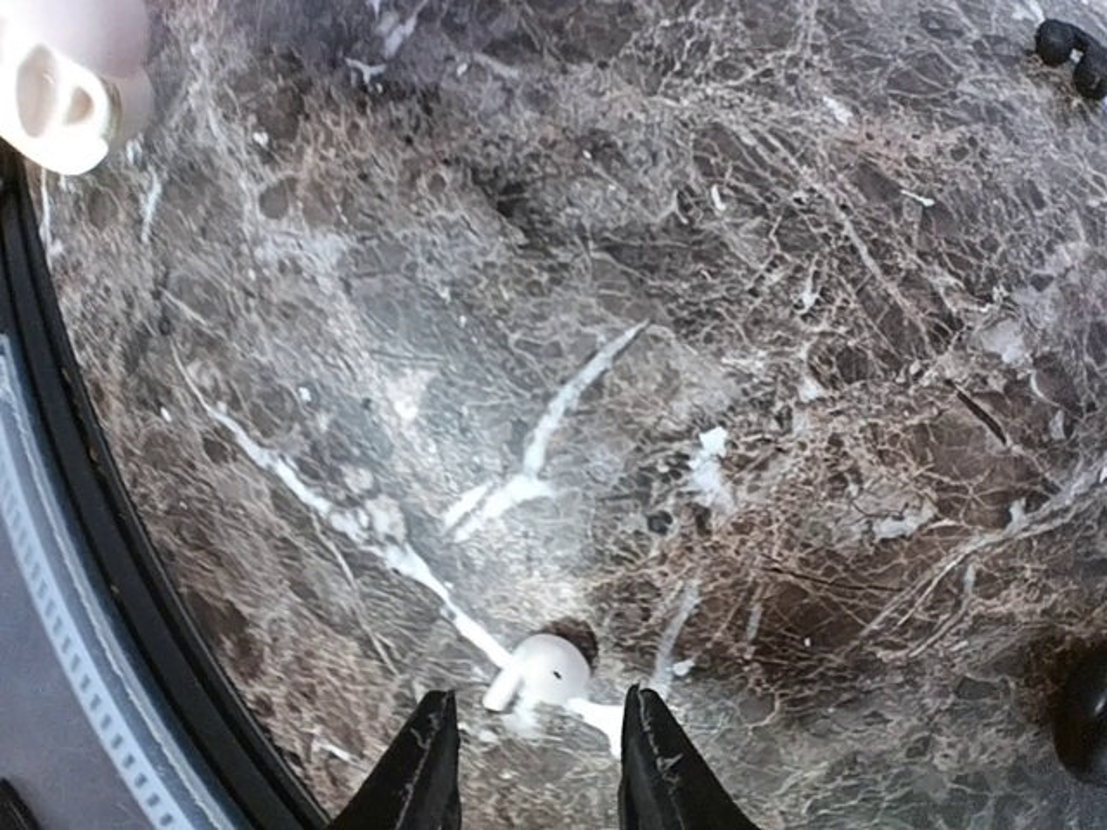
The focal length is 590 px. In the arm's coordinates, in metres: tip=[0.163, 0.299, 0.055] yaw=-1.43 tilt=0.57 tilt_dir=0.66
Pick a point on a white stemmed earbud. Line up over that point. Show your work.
White stemmed earbud: pixel (547, 670)
Going straight down, the gripper lands at: (597, 636)
Offset right in the picture ≈ -0.011 m
Offset up in the picture ≈ -0.007 m
Picture right, in the arm's axes = (cos(yaw), sin(yaw)) = (cos(-1.43), sin(-1.43)) = (0.140, -0.990)
Picture up, in the arm's axes = (-sin(yaw), cos(yaw)) = (0.990, 0.140)
Move = offset right × picture right + offset up × picture up = -0.011 × (0.140, -0.990) + (-0.007) × (0.990, 0.140) = (-0.008, 0.010) m
Goal = tip + move = (0.163, 0.299) + (-0.008, 0.010) = (0.155, 0.309) m
Length of the move = √((-0.008)² + 0.010²) = 0.013 m
Already lined up (within 0.02 m)? 0.013 < 0.02, so yes
